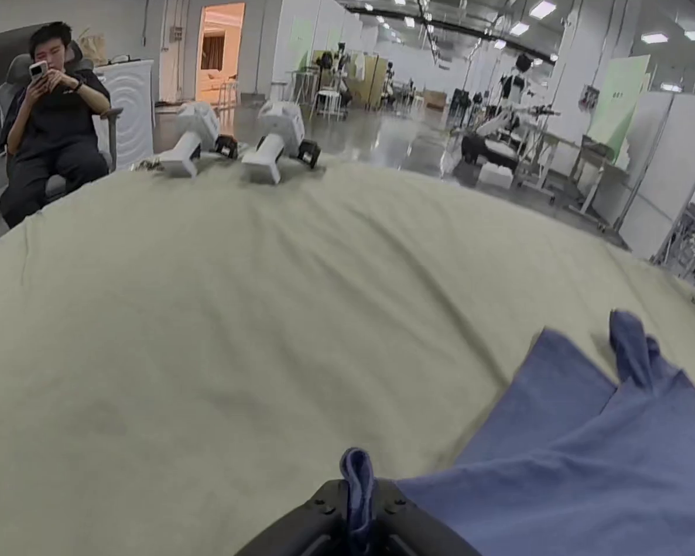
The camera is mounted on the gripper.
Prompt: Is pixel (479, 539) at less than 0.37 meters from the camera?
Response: Yes.

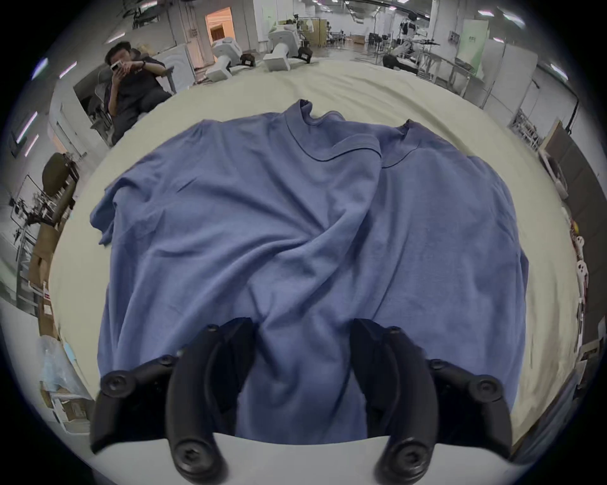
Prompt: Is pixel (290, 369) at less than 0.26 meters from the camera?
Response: Yes.

